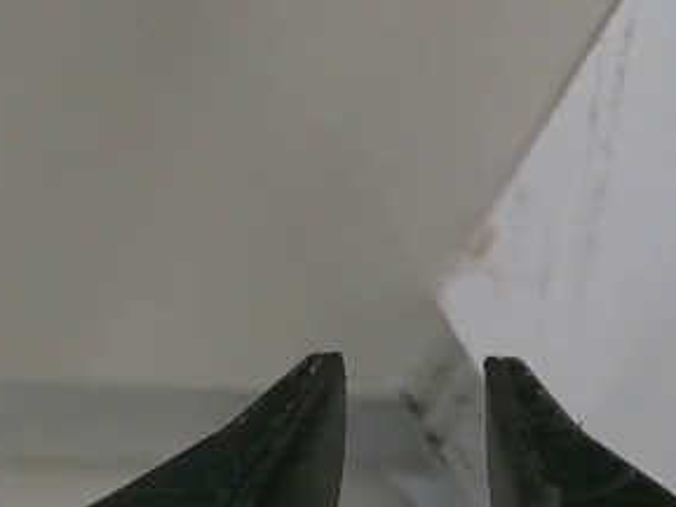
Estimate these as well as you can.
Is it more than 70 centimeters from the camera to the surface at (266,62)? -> Nope
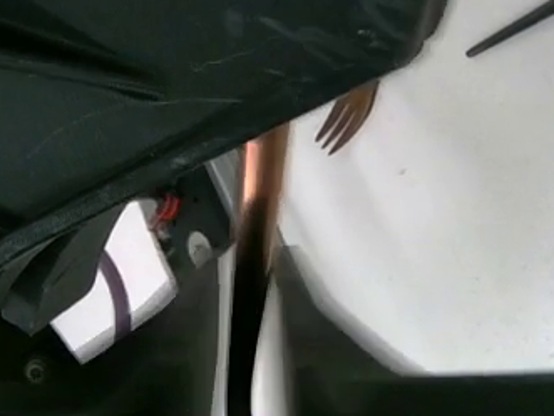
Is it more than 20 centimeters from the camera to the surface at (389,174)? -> Yep
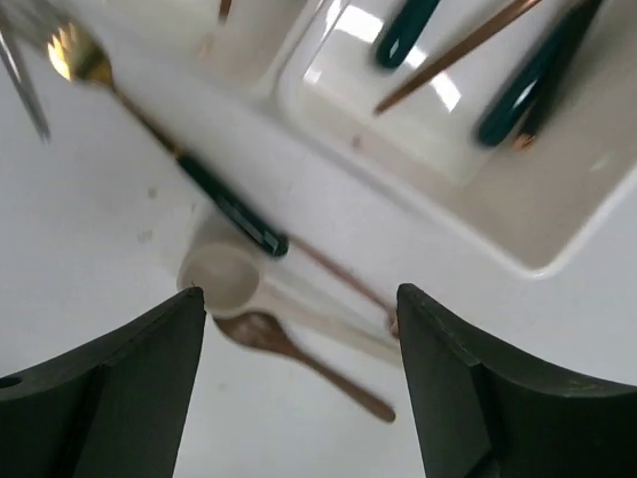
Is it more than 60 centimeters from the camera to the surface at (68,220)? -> Nope
